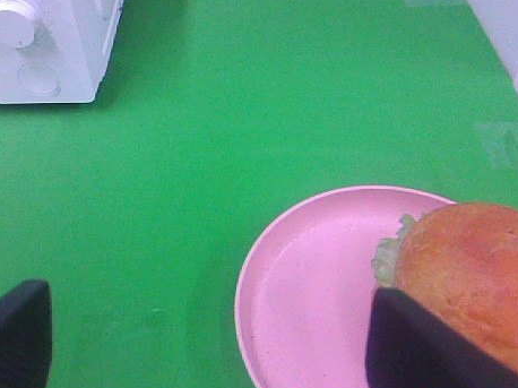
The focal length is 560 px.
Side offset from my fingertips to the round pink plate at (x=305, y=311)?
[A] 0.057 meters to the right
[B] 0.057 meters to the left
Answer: A
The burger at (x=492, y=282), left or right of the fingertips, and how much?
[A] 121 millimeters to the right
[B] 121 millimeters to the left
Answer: A
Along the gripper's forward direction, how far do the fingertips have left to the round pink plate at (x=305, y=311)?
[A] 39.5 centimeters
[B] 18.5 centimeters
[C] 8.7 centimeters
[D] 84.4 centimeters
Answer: B
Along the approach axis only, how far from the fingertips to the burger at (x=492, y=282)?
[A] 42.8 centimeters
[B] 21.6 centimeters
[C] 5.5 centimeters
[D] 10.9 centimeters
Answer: D
